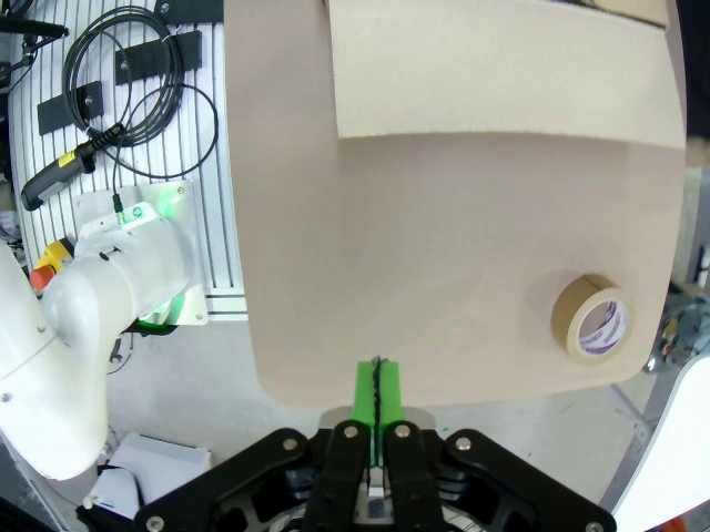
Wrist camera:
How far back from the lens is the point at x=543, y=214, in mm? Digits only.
429

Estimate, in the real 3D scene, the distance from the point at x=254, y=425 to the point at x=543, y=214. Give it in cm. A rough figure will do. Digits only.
157

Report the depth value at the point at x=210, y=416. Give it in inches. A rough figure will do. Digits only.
64

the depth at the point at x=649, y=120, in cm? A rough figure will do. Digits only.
28

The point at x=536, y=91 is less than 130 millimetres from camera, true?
no

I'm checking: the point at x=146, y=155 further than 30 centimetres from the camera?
yes

